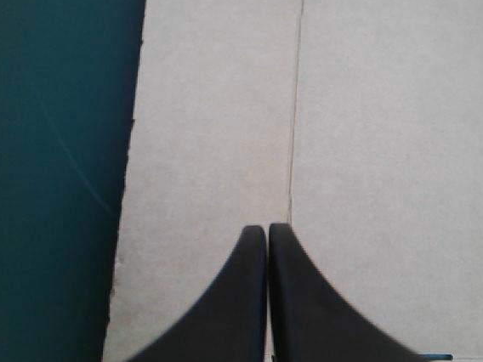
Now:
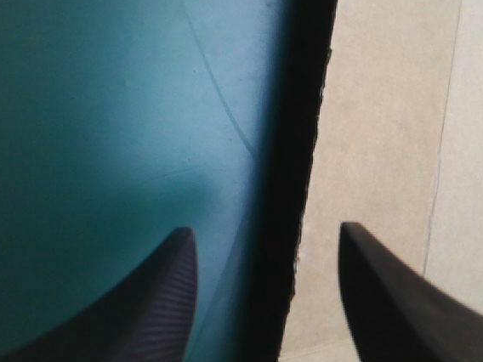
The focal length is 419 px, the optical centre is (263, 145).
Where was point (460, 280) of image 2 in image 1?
hidden
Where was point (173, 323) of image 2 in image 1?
on the gripper
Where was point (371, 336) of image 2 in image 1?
on the gripper
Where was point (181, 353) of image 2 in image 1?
on the gripper
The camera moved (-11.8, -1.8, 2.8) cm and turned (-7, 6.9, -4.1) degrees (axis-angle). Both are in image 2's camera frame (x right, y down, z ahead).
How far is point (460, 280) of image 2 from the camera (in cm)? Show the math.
In image 1: hidden, so can't triangulate
Depth ≈ 24.6 cm
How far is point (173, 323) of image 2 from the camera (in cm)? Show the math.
In image 1: it moves with the camera, so can't triangulate
Depth ≈ 9.3 cm
